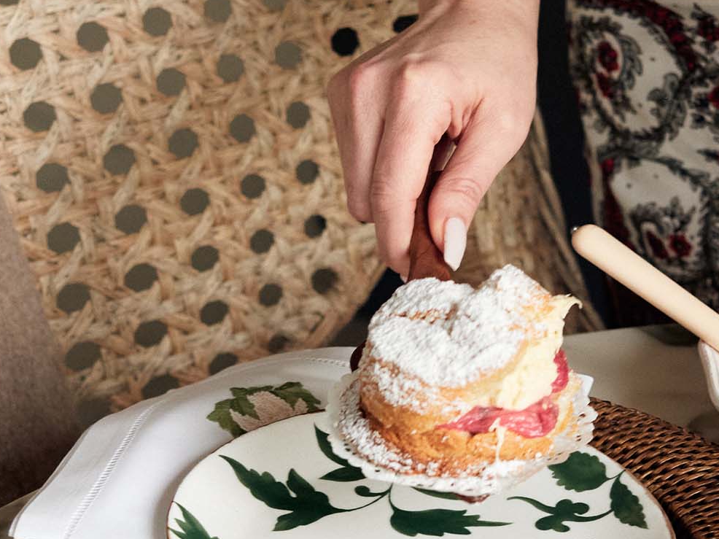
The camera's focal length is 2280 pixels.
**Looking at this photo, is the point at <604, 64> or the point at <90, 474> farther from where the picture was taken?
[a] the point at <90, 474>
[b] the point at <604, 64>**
b

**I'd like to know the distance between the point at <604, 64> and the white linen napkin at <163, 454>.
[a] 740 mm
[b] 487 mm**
b

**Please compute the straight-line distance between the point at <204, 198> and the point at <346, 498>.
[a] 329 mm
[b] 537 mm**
b

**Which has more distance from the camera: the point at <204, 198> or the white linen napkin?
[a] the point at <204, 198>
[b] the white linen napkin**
a

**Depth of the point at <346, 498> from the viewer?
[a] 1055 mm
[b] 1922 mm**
a

